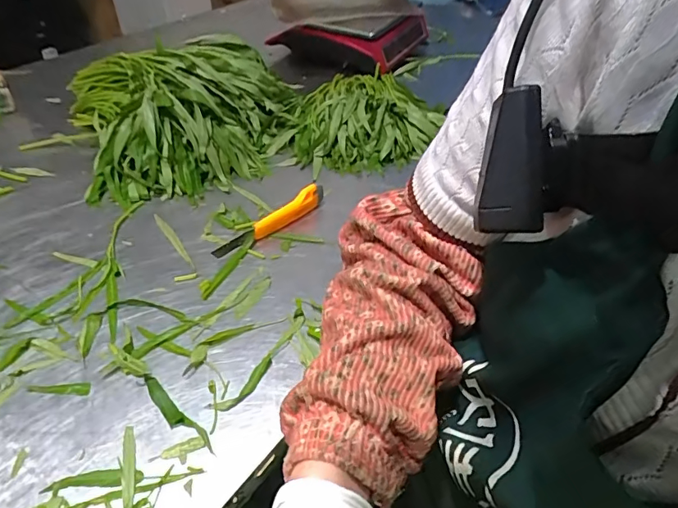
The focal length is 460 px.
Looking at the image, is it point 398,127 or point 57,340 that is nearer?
point 57,340

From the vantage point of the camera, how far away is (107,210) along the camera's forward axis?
74.4 cm

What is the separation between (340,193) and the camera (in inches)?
30.00

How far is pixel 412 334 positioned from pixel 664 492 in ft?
0.441

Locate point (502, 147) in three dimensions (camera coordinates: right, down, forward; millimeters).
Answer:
(79, -52, 224)

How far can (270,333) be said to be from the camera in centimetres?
55.2

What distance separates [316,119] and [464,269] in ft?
2.053

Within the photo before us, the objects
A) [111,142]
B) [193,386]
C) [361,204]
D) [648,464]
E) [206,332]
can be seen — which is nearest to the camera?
[648,464]

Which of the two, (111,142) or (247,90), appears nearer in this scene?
(111,142)

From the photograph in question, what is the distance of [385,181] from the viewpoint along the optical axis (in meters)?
0.802

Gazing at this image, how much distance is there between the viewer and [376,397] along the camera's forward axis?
0.240 meters

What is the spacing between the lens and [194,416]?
473mm

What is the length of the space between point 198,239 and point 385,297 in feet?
1.535

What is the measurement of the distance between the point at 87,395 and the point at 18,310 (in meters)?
0.173

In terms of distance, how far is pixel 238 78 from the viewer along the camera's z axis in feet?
3.024

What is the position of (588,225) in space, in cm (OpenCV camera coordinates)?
(11.0, -1.3, 20.6)

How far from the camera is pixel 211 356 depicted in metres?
0.525

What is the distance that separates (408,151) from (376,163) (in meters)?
0.064

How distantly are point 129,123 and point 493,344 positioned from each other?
720 millimetres

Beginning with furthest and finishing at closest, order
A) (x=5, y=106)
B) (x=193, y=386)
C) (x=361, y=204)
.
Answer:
(x=5, y=106) → (x=193, y=386) → (x=361, y=204)

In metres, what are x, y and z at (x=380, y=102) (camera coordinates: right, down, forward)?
(0.078, -0.282, 0.863)

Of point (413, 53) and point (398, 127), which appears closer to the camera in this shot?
point (398, 127)

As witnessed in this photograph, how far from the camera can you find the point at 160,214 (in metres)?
0.733
